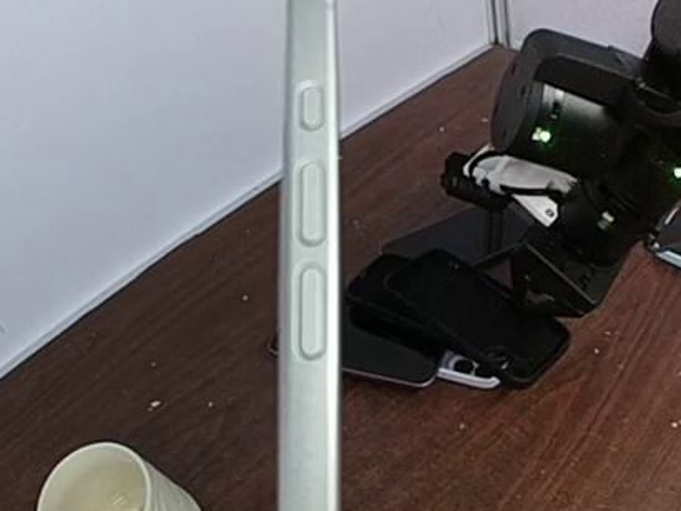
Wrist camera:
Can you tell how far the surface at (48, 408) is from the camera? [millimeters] 485
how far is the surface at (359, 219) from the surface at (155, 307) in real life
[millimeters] 236
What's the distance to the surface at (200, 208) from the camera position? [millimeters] 657
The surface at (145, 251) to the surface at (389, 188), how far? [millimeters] 292
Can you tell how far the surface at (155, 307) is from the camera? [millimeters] 561
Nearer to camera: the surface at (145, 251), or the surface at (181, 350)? surface at (181, 350)
